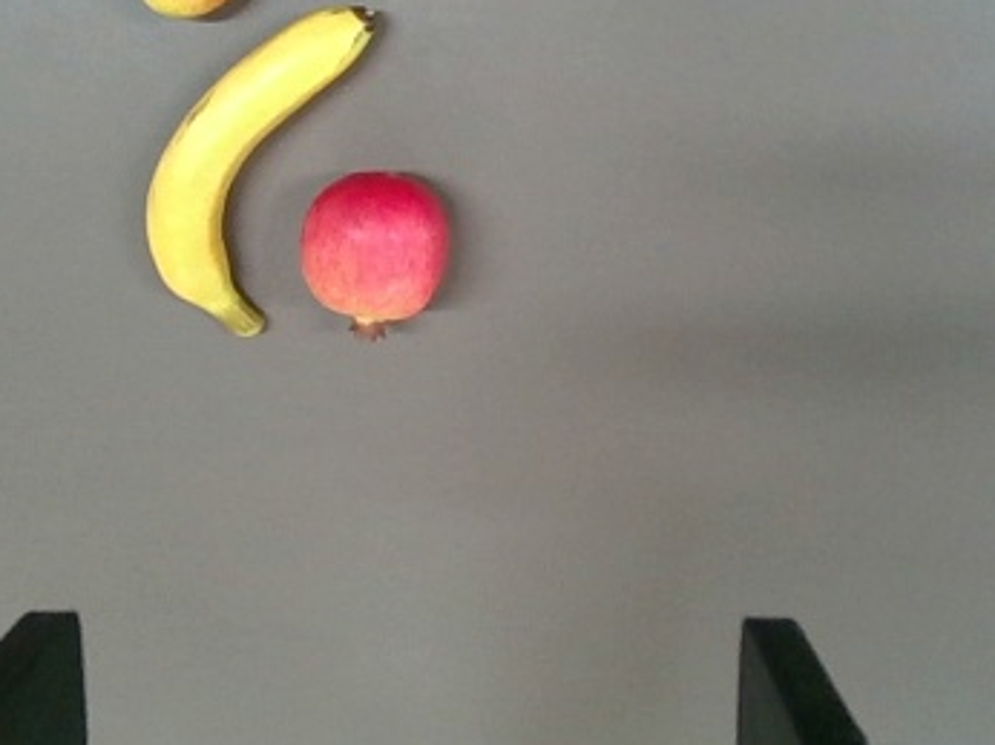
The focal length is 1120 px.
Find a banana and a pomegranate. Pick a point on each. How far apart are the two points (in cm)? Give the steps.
Banana: at (294, 61), depth: about 56.9 cm
Pomegranate: at (378, 234), depth: about 55.3 cm
Gap across the image: about 9.9 cm
Depth gap = 56.9 - 55.3 = 1.6 cm
Total distance = sqrt(gap across the image^2 + depth gap^2) = sqrt(9.9^2 + 1.6^2) = 10.0 cm
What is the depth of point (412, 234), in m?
0.556
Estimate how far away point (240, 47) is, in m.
0.605
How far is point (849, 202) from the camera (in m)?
0.604
